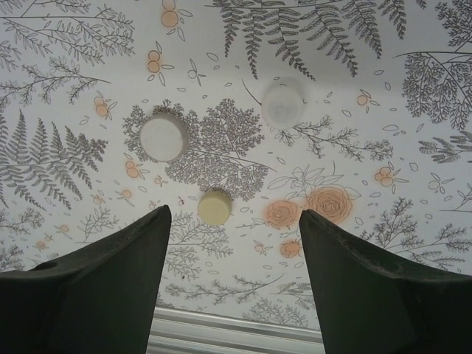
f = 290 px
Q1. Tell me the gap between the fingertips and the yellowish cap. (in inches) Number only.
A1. 4.3

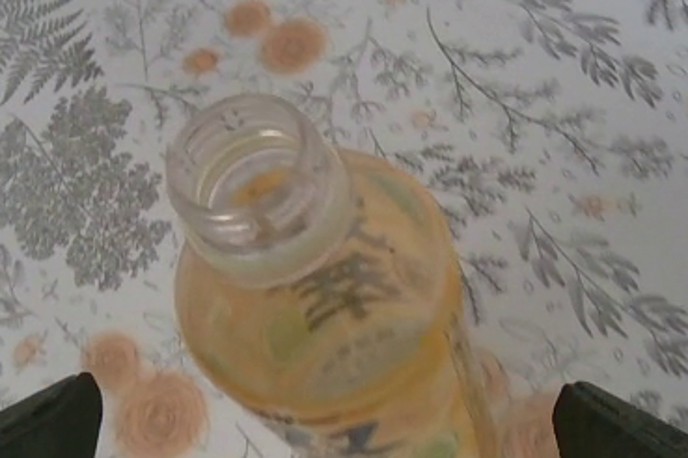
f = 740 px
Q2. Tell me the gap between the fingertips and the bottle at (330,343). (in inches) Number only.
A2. 0.6

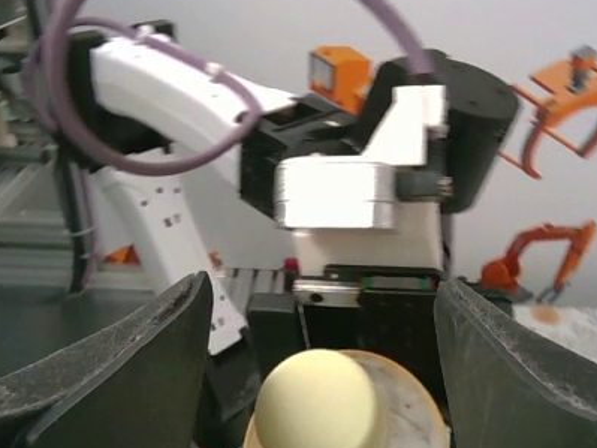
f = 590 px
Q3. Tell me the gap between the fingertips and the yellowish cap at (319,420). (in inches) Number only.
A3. 1.3

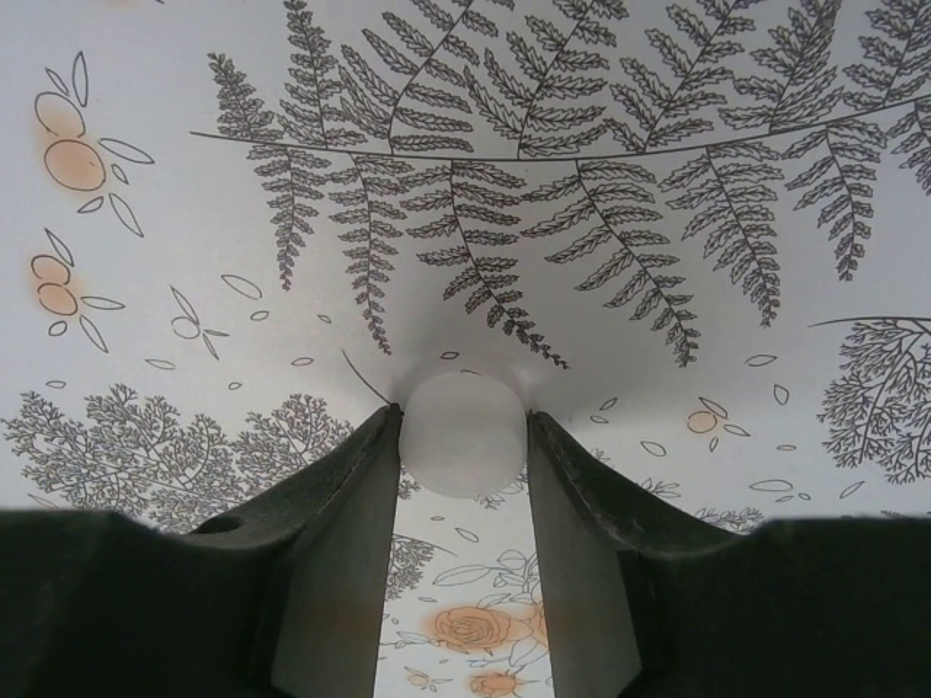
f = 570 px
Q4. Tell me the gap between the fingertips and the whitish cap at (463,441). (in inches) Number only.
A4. 0.4

